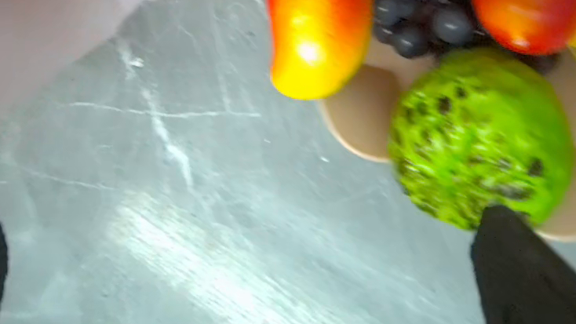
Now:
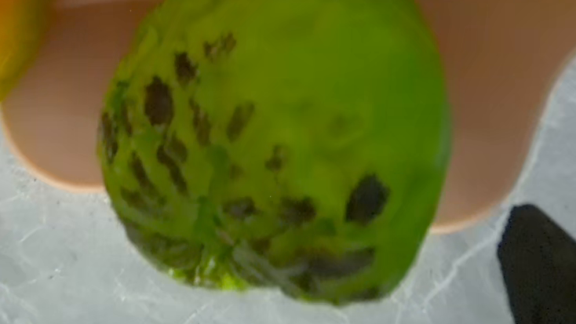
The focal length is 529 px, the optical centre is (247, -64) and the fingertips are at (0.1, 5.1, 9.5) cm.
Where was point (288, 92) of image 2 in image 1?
[506, 115]
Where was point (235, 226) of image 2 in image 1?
[470, 165]
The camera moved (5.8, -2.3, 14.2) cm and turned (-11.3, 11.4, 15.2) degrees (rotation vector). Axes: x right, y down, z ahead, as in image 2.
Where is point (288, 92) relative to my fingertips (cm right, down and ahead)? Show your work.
In image 1: (506, 115)
Lens distortion: small, but non-square pixels can throw off triangulation
Depth by eye ~ 8.1 cm
Right of the camera ~ 0.6 cm
Down from the camera ~ 2.2 cm
From the fingertips = (right, down, depth) - fingertips = (0.6, 2.2, 8.1) - (0.1, 5.1, 9.5) = (0.5, -2.9, -1.4) cm
Between the fingers? no
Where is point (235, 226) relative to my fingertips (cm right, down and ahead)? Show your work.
In image 1: (470, 165)
Lens distortion: small
With the camera's turn undone = (470, 165) rotated by (11.3, -11.4, -15.2) degrees = (380, -5)
Disparity in y = -5 - 226 = -231 px
Pixels from centre = -5 - (-64) = 59 px
Depth = (focal length * move down - pixels from centre * move ahead) / disparity = (529 * (-2.3) - 59 * 14.2) / (-231) = (-1216.7 - 837.8) / (-231) = -2054.5 / (-231) = 8.9 cm
Right of the camera ~ -0.2 cm
Down from the camera ~ 4.6 cm
From the fingertips = (right, down, depth) - fingertips = (-0.2, 4.6, 8.9) - (0.1, 5.1, 9.5) = (-0.3, -0.5, -0.6) cm
Between the fingers? yes
